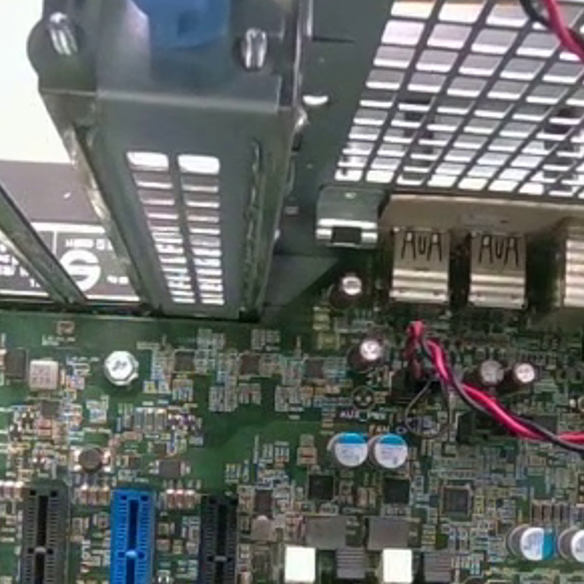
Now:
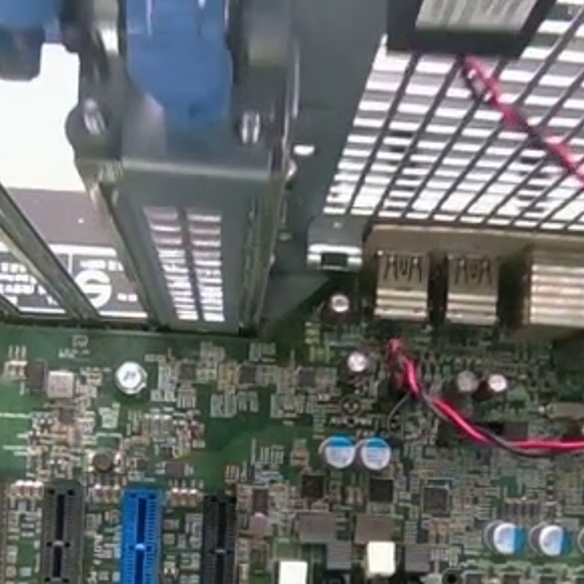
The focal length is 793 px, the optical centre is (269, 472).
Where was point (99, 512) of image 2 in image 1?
[86, 515]
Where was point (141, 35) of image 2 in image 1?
out of view
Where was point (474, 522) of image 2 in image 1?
[498, 526]
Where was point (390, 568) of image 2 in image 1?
[407, 577]
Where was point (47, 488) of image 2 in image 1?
[28, 489]
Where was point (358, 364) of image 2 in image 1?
[371, 352]
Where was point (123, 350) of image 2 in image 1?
[112, 337]
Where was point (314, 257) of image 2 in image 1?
[324, 232]
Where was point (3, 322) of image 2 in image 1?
out of view
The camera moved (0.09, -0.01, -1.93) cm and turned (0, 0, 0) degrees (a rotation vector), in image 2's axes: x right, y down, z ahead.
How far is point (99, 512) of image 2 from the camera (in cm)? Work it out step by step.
Same point in image 1: (86, 515)
Lens distortion: small
Corrected for the turn = (86, 515) rotated by (0, 0, 0) degrees = (86, 515)
Shift in x = 86 - 99 = -13 px
Pixels from centre = 86 - 269 = -183 px
Depth = (focal length * move right - pixels from centre * move ahead) / shift = (793 * 0.09 - (-183) * (-1.93)) / (-13) = (71.37 - 353.19) / (-13) = -281.82 / (-13) = 21.7 cm
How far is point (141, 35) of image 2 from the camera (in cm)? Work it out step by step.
Same point in image 1: out of view, so can't triangulate
Estimated depth ~ 9.1 cm
